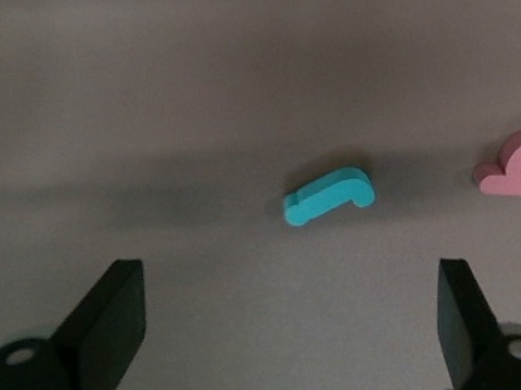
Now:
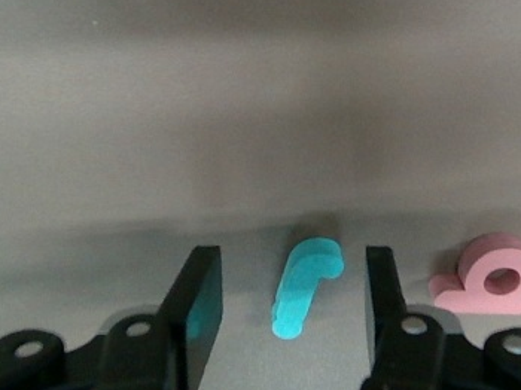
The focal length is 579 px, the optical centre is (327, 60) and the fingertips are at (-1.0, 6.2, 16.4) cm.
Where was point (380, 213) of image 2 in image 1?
[415, 123]
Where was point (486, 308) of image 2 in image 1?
out of view
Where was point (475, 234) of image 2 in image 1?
[514, 129]
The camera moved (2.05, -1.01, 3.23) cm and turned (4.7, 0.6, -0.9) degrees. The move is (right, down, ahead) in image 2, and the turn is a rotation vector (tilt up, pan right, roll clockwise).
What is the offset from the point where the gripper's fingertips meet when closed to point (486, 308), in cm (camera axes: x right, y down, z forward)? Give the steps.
Match in image 1: out of view, so can't triangulate
Depth ≈ 18.0 cm
Right of the camera = (x - centre x) · depth / focal length = (486 - 327) · 18.0 / 579 = 4.9 cm
Down from the camera = (y - centre y) · depth / focal length = (308 - 60) · 18.0 / 579 = 7.7 cm
Offset = (right, down, depth) - fingertips = (4.9, 7.7, 18.0) - (-1.0, 6.2, 16.4) = (5.9, 1.5, 1.6) cm
Would closing now pinch that exact spot? no
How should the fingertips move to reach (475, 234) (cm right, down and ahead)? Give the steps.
Match in image 1: (514, 129)
Lens distortion: small
Corrected for the turn = (514, 129) rotated by (-4.7, -0.6, 0.9) degrees = (508, 180)
Disparity in y = 180 - 234 = -54 px
Pixels from centre = 180 - 60 = 120 px
Depth = (focal length · move down - pixels from centre · move ahead) / disparity = (579 · (-1.01) - 120 · 3.23) / (-54) = (-584.79 - 387.6) / (-54) = -972.39 / (-54) = 18.0 cm
Right of the camera = (x - centre x) · depth / focal length = (475 - 327) · 18.0 / 579 = 4.6 cm
Down from the camera = (y - centre y) · depth / focal length = (234 - 60) · 18.0 / 579 = 5.4 cm
Offset = (right, down, depth) - fingertips = (4.6, 5.4, 18.0) - (-1.0, 6.2, 16.4) = (5.6, -0.8, 1.6) cm
Would closing now pinch that exact spot? no
